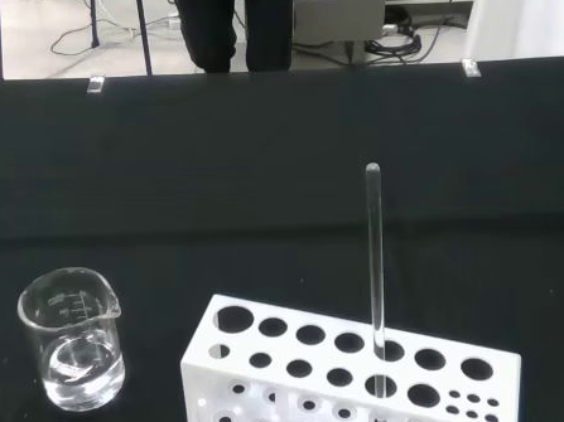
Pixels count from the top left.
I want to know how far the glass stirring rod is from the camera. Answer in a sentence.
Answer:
The camera is separated from the glass stirring rod by 43.9 centimeters.
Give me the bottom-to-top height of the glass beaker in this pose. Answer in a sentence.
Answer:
The glass beaker rises 9.6 centimeters from the tabletop.
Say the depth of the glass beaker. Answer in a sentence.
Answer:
The range from the camera to the glass beaker is 62.5 centimeters.
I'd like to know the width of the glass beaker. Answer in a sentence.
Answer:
Width-wise, the glass beaker comes in at 6.1 centimeters.
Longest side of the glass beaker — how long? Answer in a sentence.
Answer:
The longest measurement of the glass beaker is around 11.3 centimeters.
